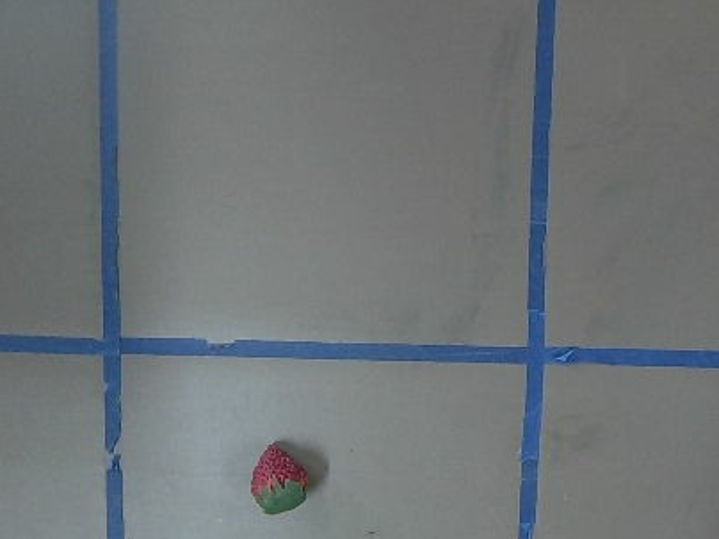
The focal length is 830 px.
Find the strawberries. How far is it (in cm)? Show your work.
Pixel: (278, 479)
Edge pixels: (257, 462), (298, 504)
Size in the image = √((298 − 257)² + (504 − 462)²) = 59 px
Real size ≈ 3.3 cm
Distance from the camera = focal length × real size ÷ size in the image = 830 × 3.3 ÷ 59 = 46.4 cm
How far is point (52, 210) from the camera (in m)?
0.463
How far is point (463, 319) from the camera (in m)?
0.475
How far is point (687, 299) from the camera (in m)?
0.477
